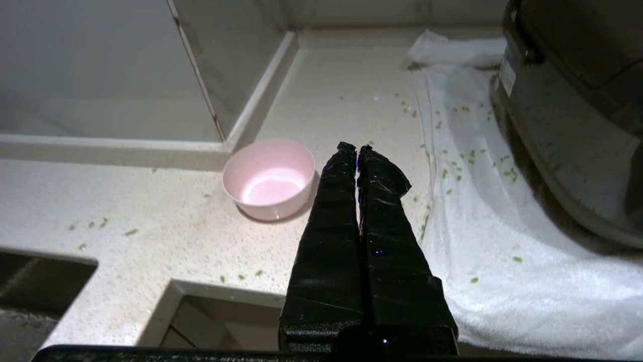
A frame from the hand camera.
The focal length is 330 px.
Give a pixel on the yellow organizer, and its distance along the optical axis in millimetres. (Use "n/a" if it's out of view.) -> n/a
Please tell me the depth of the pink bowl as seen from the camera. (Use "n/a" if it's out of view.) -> The depth is 464 mm.
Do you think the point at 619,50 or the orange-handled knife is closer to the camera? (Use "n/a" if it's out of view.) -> n/a
